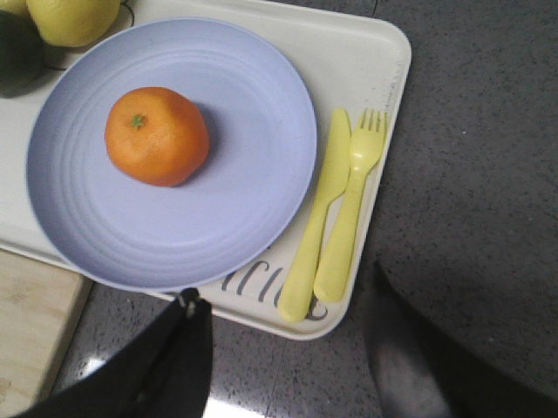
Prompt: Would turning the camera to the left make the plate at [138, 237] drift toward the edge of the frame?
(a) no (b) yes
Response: a

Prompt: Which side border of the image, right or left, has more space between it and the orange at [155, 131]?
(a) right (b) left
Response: a

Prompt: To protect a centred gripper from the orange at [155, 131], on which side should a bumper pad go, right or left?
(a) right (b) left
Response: b

